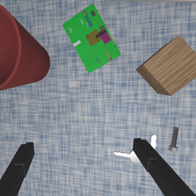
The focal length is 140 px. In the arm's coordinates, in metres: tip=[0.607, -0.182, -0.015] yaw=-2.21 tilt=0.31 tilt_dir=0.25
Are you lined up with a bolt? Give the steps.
Bolt: at (174, 140)
Spot straight below the gripper: (91, 127)
Error right in the image ≈ 0.113 m
Error up in the image ≈ -0.012 m
Image right, in the arm's axes = (cos(yaw), sin(yaw)) = (cos(-2.21), sin(-2.21)) = (-0.597, -0.803)
Image up, in the arm's axes = (-sin(yaw), cos(yaw)) = (0.803, -0.597)
Move = error right × image right + error up × image up = 0.113 × (-0.597, -0.803) + (-0.012) × (0.803, -0.597) = (-0.077, -0.084) m
Goal = tip + move = (0.607, -0.182) + (-0.077, -0.084) = (0.530, -0.266) m
Distance to move = √((-0.077)² + (-0.084)²) = 0.114 m
Lined up (within 0.02 m)? 0.114 ≥ 0.02, so no
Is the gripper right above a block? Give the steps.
Block: at (172, 67)
Spot straight below the gripper: (91, 127)
Error right in the image ≈ 0.094 m
Error up in the image ≈ 0.082 m
Image right, in the arm's axes = (cos(yaw), sin(yaw)) = (cos(-2.21), sin(-2.21)) = (-0.597, -0.803)
Image up, in the arm's axes = (-sin(yaw), cos(yaw)) = (0.803, -0.597)
Move = error right × image right + error up × image up = 0.094 × (-0.597, -0.803) + 0.082 × (0.803, -0.597) = (0.010, -0.124) m
Goal = tip + move = (0.607, -0.182) + (0.010, -0.124) = (0.617, -0.306) m
Distance to move = √(0.010² + (-0.124)²) = 0.124 m
Lined up (within 0.02 m)? 0.124 ≥ 0.02, so no
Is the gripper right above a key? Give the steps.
Key: at (129, 155)
Spot straight below the gripper: (91, 127)
Error right in the image ≈ 0.056 m
Error up in the image ≈ -0.040 m
Image right, in the arm's axes = (cos(yaw), sin(yaw)) = (cos(-2.21), sin(-2.21)) = (-0.597, -0.803)
Image up, in the arm's axes = (-sin(yaw), cos(yaw)) = (0.803, -0.597)
Move = error right × image right + error up × image up = 0.056 × (-0.597, -0.803) + (-0.040) × (0.803, -0.597) = (-0.066, -0.021) m
Goal = tip + move = (0.607, -0.182) + (-0.066, -0.021) = (0.541, -0.203) m
Distance to move = √((-0.066)² + (-0.021)²) = 0.069 m
Lined up (within 0.02 m)? 0.069 ≥ 0.02, so no
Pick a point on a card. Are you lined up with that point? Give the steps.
Card: at (91, 39)
Spot straight below the gripper: (91, 127)
Error right in the image ≈ 0.003 m
Error up in the image ≈ 0.134 m
Image right, in the arm's axes = (cos(yaw), sin(yaw)) = (cos(-2.21), sin(-2.21)) = (-0.597, -0.803)
Image up, in the arm's axes = (-sin(yaw), cos(yaw)) = (0.803, -0.597)
Move = error right × image right + error up × image up = 0.003 × (-0.597, -0.803) + 0.134 × (0.803, -0.597) = (0.106, -0.082) m
Goal = tip + move = (0.607, -0.182) + (0.106, -0.082) = (0.713, -0.264) m
Distance to move = √(0.106² + (-0.082)²) = 0.134 m
Lined up (within 0.02 m)? 0.134 ≥ 0.02, so no
